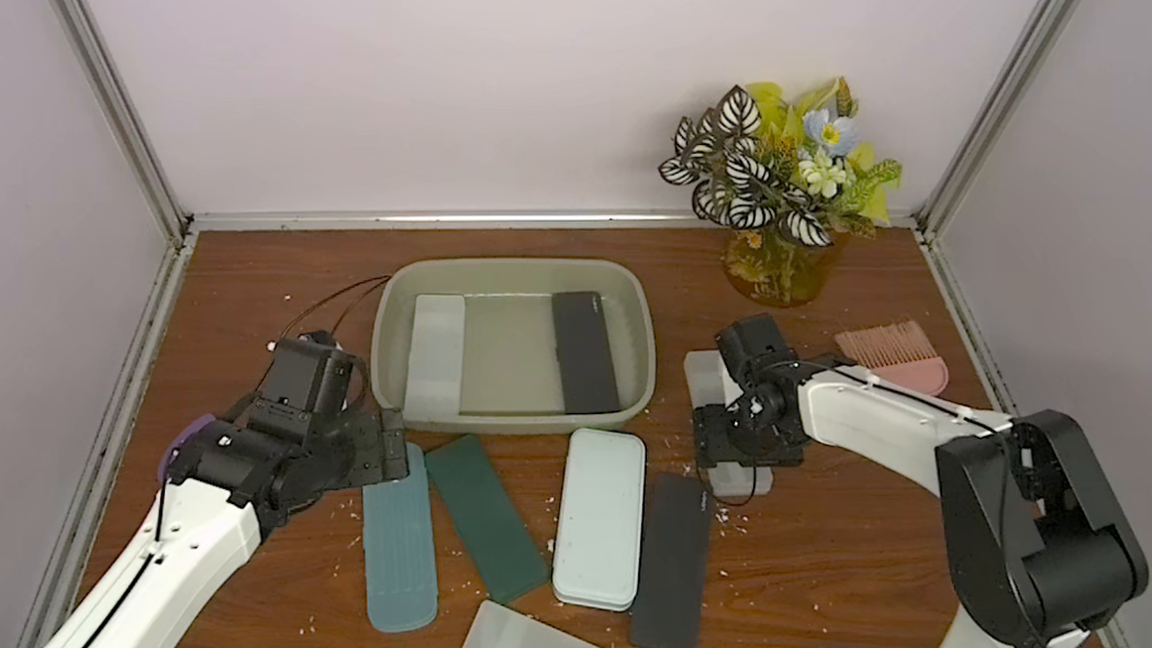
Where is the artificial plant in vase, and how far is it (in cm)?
(787, 181), 93.1 cm
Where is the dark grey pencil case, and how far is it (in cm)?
(669, 590), 85.6 cm
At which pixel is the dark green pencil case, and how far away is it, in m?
(505, 559), 0.895 m
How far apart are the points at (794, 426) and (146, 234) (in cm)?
98.0
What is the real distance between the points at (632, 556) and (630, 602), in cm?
4.8
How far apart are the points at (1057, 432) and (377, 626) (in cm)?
65.2
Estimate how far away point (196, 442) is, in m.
0.566
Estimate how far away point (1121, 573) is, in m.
0.489
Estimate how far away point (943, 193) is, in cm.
119.9
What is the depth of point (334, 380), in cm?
63.8
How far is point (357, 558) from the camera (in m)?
0.896
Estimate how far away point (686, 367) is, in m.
1.041
